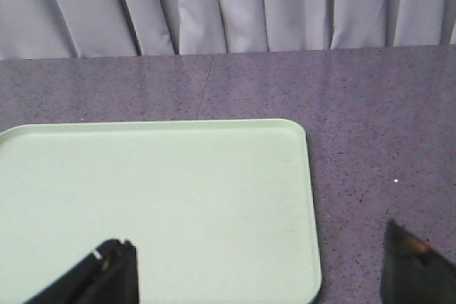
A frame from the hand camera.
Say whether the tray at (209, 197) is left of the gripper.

Yes.

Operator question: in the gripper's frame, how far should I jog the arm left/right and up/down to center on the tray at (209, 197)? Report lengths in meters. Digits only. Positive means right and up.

[-0.043, -0.131]

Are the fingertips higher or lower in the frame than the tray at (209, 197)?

Lower.

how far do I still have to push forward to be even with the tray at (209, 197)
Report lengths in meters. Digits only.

0.297

